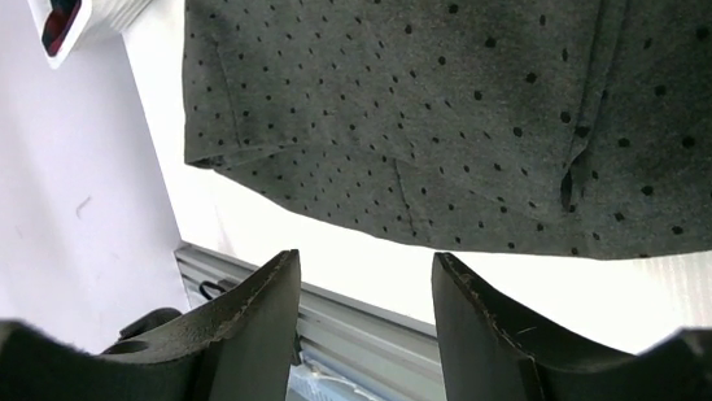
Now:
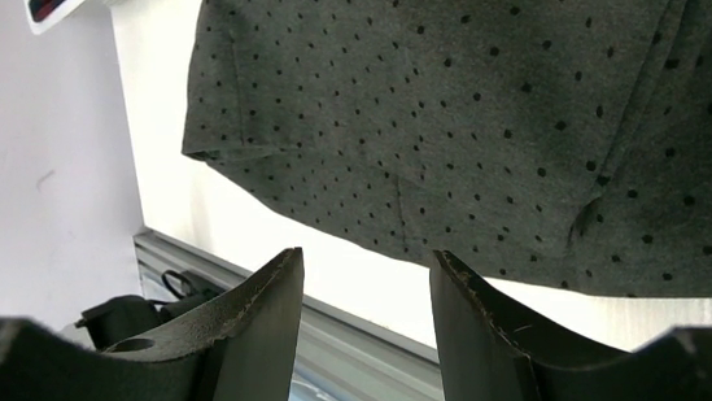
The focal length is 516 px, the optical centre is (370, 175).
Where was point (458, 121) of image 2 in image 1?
[430, 90]
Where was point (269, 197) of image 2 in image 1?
[281, 197]
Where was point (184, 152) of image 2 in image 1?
[187, 162]
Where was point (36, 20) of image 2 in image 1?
[51, 54]
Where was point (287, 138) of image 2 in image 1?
[282, 134]
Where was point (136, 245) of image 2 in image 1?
[178, 260]
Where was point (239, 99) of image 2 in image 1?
[230, 101]
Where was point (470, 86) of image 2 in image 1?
[433, 50]
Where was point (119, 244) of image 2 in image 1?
[162, 260]
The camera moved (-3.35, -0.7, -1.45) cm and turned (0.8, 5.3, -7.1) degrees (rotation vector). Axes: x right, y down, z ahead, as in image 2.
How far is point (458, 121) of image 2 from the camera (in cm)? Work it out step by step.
Same point in image 1: (430, 90)
Lens distortion: small
Corrected for the turn = (430, 90) rotated by (-0.8, -5.3, 7.1) degrees = (392, 103)
Shift in x = 392 − 458 = -66 px
Pixels from centre = 392 − 370 = 22 px
Depth = (focal length × move right − pixels from centre × move ahead) ÷ shift = (516 × (-3.35) − 22 × (-1.45)) ÷ (-66) = (-1728.6 − (-31.9)) ÷ (-66) = -1696.7 ÷ (-66) = 25.7 cm
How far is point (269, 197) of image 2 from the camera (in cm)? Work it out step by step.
Same point in image 1: (281, 197)
Lens distortion: small
Corrected for the turn = (281, 197) rotated by (-0.8, -5.3, 7.1) degrees = (228, 190)
Shift in x = 228 − 269 = -41 px
Pixels from centre = 228 − 370 = -142 px
Depth = (focal length × move right − pixels from centre × move ahead) ÷ shift = (516 × (-3.35) − (-142) × (-1.45)) ÷ (-41) = (-1728.6 − 205.9) ÷ (-41) = -1934.5 ÷ (-41) = 47.2 cm
